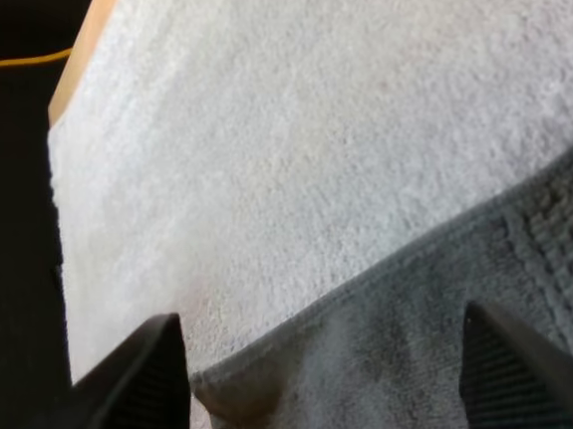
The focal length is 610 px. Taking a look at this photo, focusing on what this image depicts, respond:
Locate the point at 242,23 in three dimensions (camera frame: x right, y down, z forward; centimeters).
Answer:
(-2.4, -10.3, 33.0)

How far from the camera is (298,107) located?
10.91 inches

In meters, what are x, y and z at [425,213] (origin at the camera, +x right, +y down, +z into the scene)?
(0.048, 0.000, 0.211)

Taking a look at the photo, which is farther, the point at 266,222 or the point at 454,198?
the point at 266,222

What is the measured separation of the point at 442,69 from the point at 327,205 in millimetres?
78

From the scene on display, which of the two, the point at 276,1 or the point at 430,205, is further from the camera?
the point at 276,1

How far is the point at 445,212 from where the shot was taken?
204 mm

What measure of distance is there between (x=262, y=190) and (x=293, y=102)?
49 millimetres

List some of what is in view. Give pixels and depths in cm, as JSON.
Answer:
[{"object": "mat", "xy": [322, 118], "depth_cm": 26.2}]

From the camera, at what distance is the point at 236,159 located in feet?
1.070

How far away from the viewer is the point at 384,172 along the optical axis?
228mm

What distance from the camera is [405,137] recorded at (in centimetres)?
21.9

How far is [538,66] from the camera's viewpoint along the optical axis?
0.176 meters

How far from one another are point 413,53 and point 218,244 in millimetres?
171

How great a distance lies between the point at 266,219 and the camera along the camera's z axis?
0.986 feet

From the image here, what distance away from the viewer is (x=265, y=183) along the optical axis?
0.302m

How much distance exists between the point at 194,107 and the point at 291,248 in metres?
0.136
